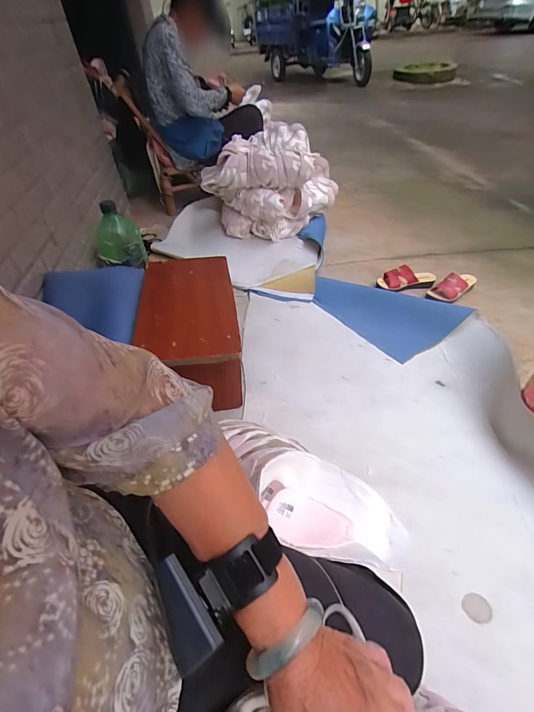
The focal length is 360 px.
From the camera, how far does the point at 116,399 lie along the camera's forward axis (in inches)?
9.54

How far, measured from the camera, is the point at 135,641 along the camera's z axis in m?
0.258

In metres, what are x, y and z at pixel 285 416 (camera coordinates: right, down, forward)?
(0.050, 0.162, 0.970)

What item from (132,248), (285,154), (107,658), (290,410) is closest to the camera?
(107,658)

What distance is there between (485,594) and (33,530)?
0.793 meters

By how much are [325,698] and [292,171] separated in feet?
4.947

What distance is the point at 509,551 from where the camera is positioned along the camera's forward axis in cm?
71.1

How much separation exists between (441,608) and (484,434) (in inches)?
16.92

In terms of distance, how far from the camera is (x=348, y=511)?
0.513 meters

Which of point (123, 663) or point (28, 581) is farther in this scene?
point (123, 663)

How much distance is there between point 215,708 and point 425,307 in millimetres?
1153

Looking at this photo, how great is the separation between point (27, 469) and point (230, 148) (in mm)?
1588

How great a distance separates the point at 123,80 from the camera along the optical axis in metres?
1.625

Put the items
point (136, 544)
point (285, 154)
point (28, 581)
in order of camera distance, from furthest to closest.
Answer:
point (285, 154)
point (136, 544)
point (28, 581)

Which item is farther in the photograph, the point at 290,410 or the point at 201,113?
the point at 201,113

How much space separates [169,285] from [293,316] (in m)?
0.455

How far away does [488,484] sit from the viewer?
817 mm

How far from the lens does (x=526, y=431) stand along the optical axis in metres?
0.822

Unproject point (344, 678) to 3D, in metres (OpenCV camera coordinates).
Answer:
(0.052, 0.219, 0.246)

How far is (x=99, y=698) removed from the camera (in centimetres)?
22.1

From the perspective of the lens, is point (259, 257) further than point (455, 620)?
Yes

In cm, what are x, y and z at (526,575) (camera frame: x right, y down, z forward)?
(48.6, 41.1, 67.9)

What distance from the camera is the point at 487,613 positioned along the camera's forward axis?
647mm
